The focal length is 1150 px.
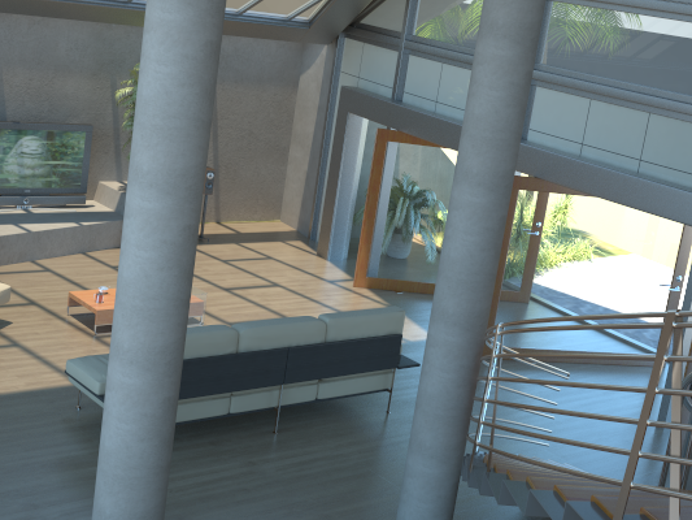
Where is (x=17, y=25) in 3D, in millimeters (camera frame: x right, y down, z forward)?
(-3905, -2790, 13782)

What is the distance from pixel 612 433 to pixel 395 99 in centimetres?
542

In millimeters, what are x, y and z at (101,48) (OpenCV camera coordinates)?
(-3068, -2657, 14547)

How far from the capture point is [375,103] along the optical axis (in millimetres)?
14137

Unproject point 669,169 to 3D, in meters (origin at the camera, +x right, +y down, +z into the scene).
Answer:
(3.04, -0.85, 10.71)

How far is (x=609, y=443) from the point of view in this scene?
10.3m

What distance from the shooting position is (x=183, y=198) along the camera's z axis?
5721 mm

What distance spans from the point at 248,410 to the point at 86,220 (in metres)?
5.51

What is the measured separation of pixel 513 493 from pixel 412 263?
9.20m

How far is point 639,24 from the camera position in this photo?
1093cm

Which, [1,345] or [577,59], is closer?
[1,345]

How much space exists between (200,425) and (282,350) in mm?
923

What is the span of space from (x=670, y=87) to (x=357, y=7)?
5008 mm

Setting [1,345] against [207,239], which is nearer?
[1,345]

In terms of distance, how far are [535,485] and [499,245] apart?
2.48 meters

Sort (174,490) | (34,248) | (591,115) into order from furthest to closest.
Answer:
1. (34,248)
2. (591,115)
3. (174,490)

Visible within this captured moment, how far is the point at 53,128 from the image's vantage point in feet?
45.9

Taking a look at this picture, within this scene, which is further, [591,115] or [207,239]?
[207,239]

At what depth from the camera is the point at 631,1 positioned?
10909mm

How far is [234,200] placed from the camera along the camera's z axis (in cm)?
1650

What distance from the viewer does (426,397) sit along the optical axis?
298 inches

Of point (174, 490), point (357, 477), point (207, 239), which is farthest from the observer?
point (207, 239)

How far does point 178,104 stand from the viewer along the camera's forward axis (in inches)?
220
